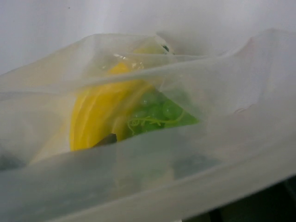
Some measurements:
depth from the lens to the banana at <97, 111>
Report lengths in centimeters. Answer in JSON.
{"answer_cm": 21.4}
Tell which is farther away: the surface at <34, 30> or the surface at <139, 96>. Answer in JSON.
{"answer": "surface at <34, 30>"}
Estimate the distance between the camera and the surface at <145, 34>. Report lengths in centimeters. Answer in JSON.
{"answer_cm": 21.9}
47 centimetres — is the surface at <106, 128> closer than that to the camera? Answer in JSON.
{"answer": true}
